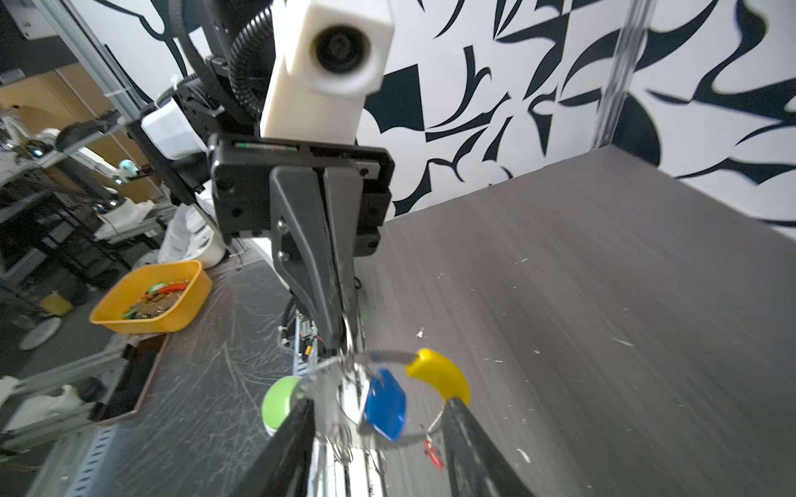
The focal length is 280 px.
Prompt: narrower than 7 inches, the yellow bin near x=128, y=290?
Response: No.

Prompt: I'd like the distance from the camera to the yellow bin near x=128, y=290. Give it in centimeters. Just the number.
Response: 69.7

